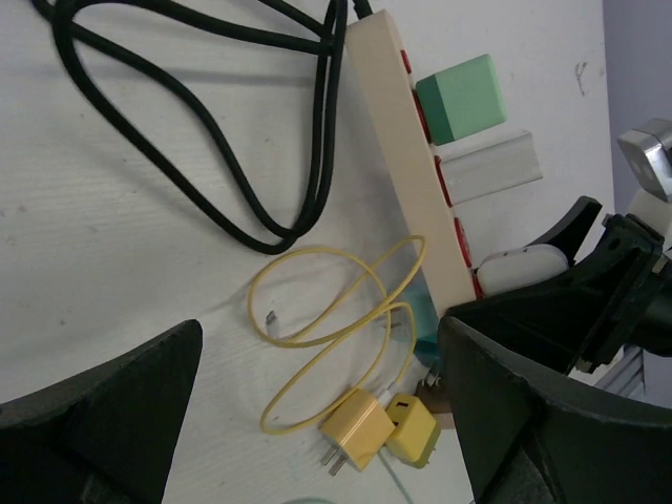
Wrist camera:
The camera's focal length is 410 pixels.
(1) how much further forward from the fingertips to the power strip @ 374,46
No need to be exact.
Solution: 169 mm
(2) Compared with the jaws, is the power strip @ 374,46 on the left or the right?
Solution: right
